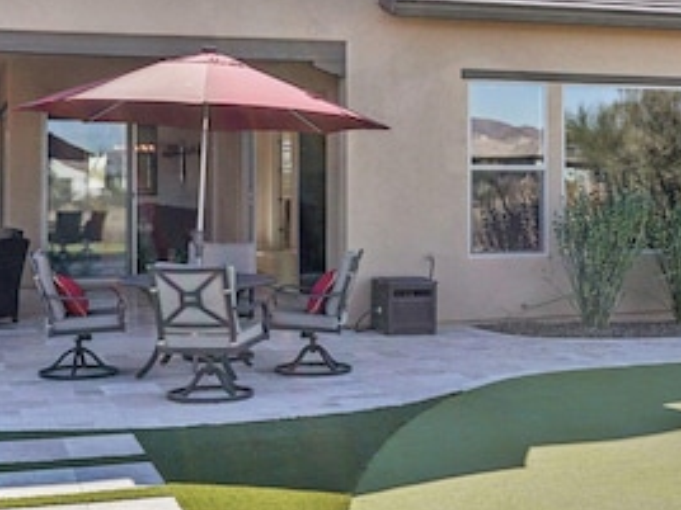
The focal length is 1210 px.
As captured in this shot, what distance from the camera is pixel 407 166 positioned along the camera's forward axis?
42.0 ft

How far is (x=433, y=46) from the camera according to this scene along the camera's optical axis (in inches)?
504

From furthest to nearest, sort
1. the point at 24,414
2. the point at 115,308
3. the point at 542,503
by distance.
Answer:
the point at 115,308 → the point at 24,414 → the point at 542,503

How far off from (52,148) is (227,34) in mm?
5137

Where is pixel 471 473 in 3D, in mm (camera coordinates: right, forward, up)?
(737, 6805, -1220)

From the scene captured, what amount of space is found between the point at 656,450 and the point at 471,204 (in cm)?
608

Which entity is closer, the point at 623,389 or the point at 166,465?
the point at 166,465

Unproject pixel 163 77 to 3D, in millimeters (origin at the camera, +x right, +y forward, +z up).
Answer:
(-1376, 9592, 1401)

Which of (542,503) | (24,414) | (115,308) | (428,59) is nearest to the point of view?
(542,503)

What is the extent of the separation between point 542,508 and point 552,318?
24.3 feet

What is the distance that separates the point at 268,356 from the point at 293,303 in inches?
178

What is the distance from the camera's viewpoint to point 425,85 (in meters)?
12.8

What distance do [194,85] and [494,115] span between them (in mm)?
4635

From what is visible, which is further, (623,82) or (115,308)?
(623,82)

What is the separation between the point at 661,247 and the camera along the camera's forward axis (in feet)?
43.0

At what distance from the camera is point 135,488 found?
6450 mm

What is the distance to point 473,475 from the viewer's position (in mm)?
6746

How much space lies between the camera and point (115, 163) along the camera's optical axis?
17.2 m

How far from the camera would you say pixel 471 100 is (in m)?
13.0

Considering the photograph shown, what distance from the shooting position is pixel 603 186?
13.3 metres

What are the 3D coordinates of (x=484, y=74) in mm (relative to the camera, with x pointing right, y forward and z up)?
(1557, 12939, 1957)

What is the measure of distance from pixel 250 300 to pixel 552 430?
4.37 m

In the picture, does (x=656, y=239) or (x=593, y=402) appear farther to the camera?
(x=656, y=239)
